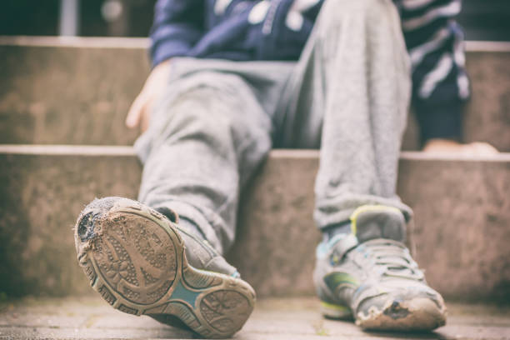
### the depth at the worn sneaker near 159,269? (in cm) Return JSON.
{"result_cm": 71.4}

### Would you mind estimating how wide the worn sneaker near 159,269 is? (in cm) Return JSON.
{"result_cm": 9.3}

